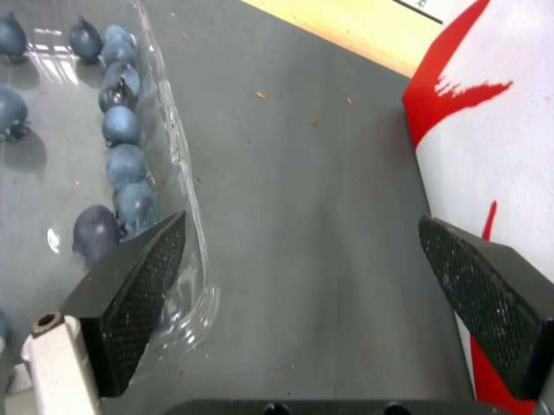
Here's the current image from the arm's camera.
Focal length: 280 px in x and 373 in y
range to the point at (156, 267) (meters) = 0.096
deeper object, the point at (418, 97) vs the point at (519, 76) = point at (418, 97)
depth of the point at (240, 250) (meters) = 0.160
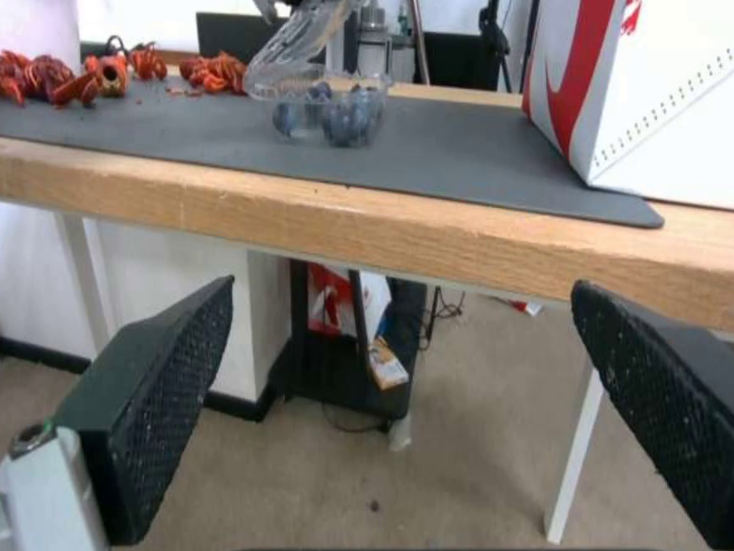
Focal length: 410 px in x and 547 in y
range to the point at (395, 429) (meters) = 1.180
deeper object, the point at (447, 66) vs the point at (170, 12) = point at (447, 66)
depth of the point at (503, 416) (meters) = 1.297
